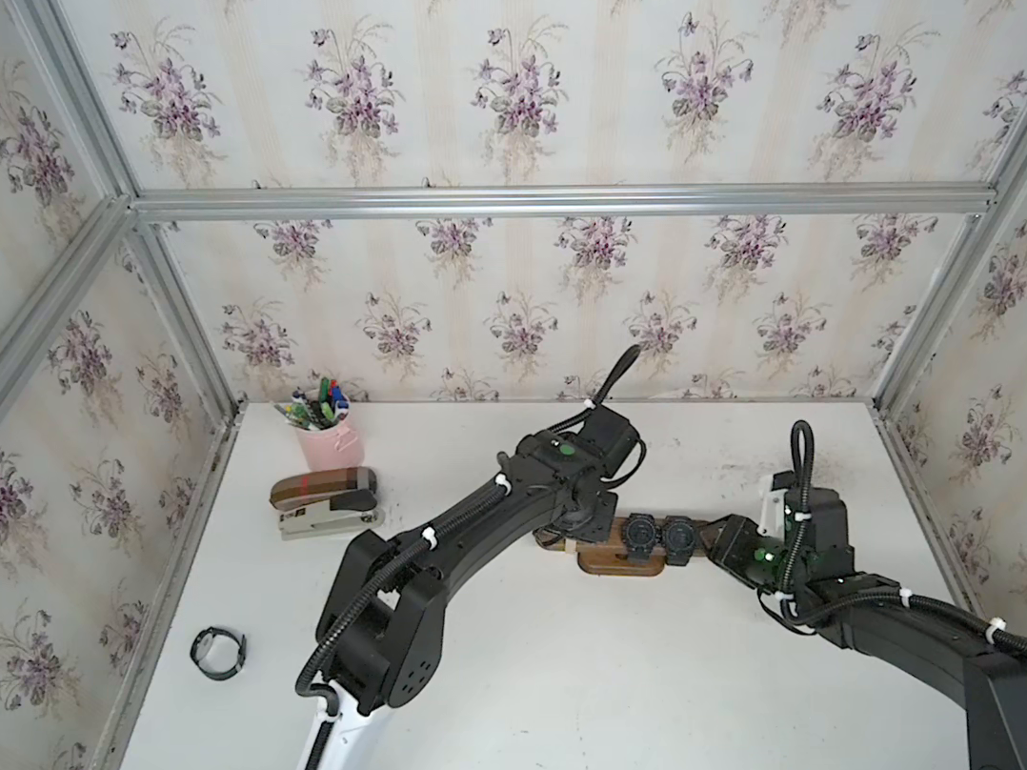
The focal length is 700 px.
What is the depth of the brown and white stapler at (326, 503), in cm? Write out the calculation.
Endpoints: (276, 511), (377, 495)
True size ~ 15.4 cm
Apparent size = sqrt((377 - 276)**2 + (511 - 495)**2) = 102 px
Depth = focal length * true size / apparent size = 700 * 15.4 / 102 = 105.7 cm
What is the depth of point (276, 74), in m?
0.86
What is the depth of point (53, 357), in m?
0.83
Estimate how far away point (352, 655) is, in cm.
57.2
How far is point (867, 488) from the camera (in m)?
1.11
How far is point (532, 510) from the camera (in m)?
0.65
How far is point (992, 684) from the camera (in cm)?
46.2
